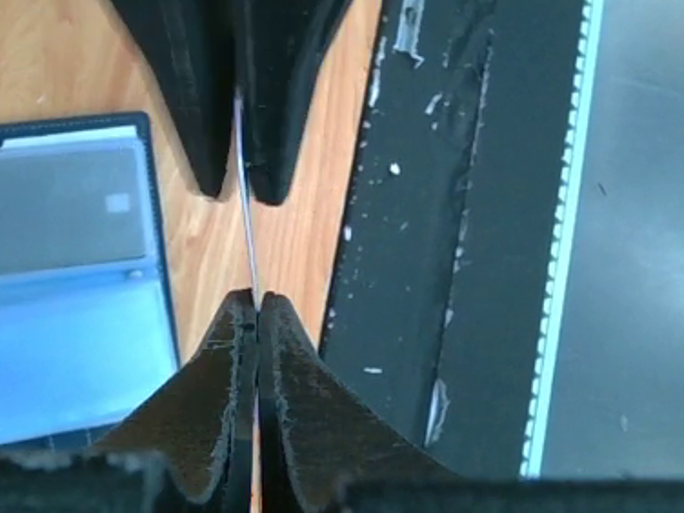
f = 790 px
In this photo, of the surface at [366, 457] and the surface at [131, 201], the one closer to the camera is the surface at [366, 457].
The surface at [361, 379] has a depth from the camera of 0.41m.
Along the camera's viewing axis, the surface at [641, 311] is 0.46m out.
The distance separating the surface at [641, 311] and the surface at [546, 113] is roughly 0.12m.
The surface at [15, 401] lies at roughly 0.34m from the camera.
From the look of it, the surface at [59, 213] is 0.36m from the camera.
The photo places the surface at [546, 113] at a depth of 0.45m.
